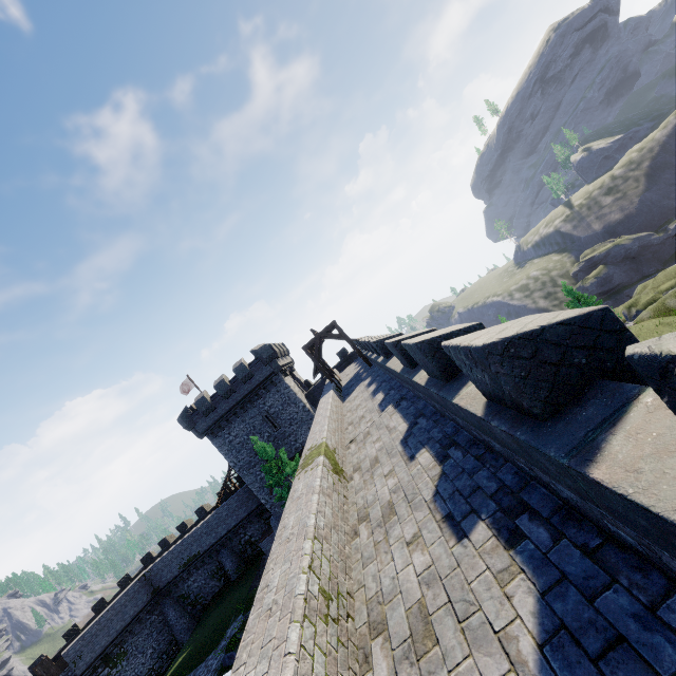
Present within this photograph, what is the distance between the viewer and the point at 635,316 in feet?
154

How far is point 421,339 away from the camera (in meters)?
6.36

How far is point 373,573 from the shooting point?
506cm

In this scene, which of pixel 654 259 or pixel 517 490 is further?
pixel 654 259

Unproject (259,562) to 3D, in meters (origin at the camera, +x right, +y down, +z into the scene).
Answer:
(-8.28, 23.62, 35.56)

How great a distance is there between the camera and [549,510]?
3.77m

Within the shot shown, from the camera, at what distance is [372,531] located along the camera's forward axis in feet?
19.8

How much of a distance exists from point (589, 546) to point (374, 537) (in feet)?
11.6

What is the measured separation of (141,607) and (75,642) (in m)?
5.57

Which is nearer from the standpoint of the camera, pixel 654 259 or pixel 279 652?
pixel 279 652

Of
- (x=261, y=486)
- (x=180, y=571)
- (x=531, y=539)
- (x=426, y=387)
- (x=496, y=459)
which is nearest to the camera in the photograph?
(x=531, y=539)

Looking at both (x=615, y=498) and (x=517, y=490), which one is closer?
(x=615, y=498)

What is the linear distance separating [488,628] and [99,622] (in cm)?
4777

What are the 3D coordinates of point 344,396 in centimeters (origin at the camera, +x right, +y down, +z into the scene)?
(45, 380, 2192)

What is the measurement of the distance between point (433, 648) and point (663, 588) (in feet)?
6.98

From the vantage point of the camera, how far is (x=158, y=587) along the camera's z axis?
3750 centimetres

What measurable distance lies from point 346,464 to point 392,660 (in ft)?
21.4

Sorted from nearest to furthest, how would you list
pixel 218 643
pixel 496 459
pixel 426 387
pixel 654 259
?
pixel 496 459, pixel 426 387, pixel 218 643, pixel 654 259

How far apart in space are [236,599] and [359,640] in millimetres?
35783

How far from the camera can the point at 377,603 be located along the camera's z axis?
4.51m

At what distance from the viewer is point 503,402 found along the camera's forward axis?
13.3ft

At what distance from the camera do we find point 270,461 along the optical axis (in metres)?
26.4

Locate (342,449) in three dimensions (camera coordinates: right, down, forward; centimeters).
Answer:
(16, 369, 1119)
